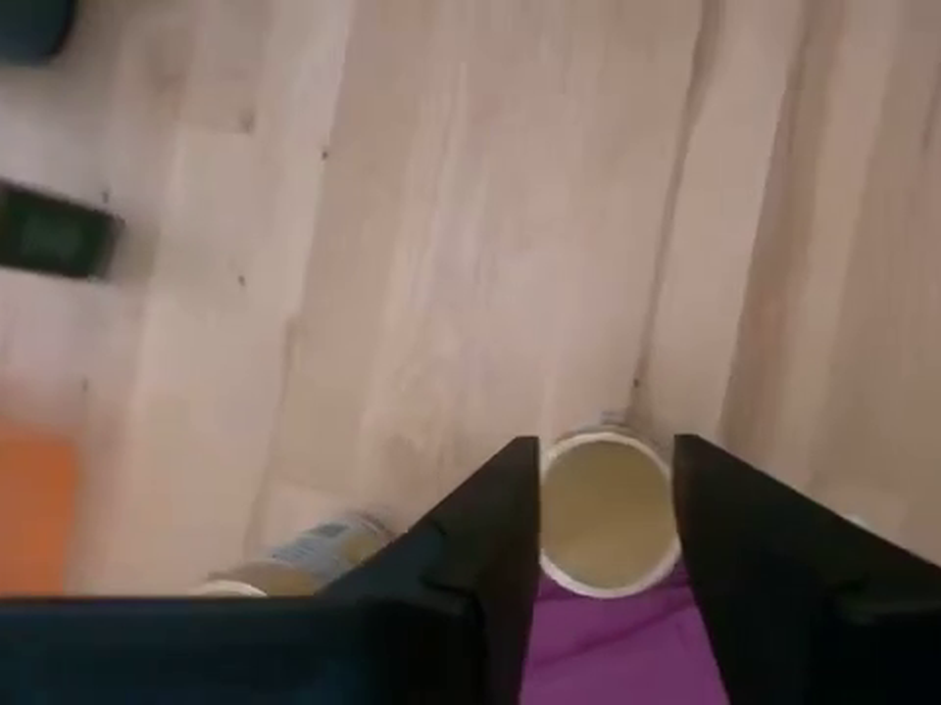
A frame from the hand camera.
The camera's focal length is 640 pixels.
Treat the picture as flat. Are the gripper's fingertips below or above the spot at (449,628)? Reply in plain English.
In the picture, the gripper's fingertips are above the spot at (449,628).
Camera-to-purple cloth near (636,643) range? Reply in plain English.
Along the camera's viewing axis, the purple cloth near (636,643) is 0.292 m out.
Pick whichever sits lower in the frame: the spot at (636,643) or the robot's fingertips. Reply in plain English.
The spot at (636,643) is lower in the frame.
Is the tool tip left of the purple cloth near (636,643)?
Yes.
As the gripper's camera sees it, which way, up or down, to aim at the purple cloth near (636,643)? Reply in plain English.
Seen from the hand camera, aiming at the purple cloth near (636,643) calls for a shift down.
